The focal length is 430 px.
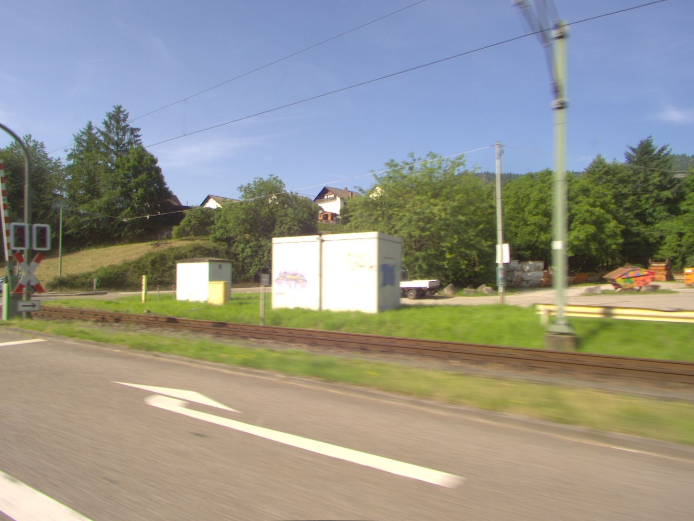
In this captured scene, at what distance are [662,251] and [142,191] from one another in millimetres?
74202

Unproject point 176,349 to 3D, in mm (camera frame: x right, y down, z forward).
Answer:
(-3145, 1577, 7648)

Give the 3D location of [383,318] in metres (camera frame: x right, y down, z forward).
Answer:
(1.23, 1.90, 14.67)

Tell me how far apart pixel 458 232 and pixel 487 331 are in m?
25.6

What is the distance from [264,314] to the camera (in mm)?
15806

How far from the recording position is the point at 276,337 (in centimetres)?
1028

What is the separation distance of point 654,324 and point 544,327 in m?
2.65

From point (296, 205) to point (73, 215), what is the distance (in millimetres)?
33029

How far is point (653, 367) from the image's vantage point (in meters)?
7.85

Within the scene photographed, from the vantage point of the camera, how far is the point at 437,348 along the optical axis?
977cm

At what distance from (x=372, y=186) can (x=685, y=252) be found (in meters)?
48.0

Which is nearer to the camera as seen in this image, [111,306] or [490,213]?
[111,306]

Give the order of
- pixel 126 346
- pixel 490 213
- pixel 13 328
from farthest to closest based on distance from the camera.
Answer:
1. pixel 490 213
2. pixel 13 328
3. pixel 126 346

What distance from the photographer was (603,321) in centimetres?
1217

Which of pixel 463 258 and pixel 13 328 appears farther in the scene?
pixel 463 258

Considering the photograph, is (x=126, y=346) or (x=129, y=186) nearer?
(x=126, y=346)

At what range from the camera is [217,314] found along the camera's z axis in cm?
1704

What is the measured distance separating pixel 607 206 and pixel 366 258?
51.2m

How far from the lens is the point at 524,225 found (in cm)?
5310

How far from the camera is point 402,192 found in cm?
4271

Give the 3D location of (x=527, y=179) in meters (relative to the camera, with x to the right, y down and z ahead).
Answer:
(24.13, -10.48, 59.00)

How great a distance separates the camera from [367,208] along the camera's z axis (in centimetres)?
4017

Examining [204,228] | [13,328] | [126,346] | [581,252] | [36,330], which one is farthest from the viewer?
[204,228]
